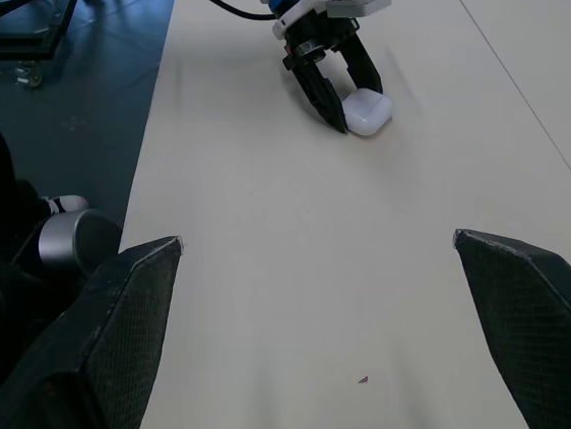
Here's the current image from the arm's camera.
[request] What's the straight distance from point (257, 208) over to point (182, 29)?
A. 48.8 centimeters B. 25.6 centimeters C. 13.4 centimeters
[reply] B
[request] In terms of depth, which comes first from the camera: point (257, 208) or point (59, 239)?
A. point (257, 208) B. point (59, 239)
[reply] A
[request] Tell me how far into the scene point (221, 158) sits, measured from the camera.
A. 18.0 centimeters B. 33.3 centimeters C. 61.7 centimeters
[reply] B
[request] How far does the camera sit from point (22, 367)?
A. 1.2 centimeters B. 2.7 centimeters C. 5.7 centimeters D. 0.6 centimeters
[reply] C
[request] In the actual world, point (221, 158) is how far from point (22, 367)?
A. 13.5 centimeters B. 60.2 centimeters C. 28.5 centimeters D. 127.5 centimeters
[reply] C
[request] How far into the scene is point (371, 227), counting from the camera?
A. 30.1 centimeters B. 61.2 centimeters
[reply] A
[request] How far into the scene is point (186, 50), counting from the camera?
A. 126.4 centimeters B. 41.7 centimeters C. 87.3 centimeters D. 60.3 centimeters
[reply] B
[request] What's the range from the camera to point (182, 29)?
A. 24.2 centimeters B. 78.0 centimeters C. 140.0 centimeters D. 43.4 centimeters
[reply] D
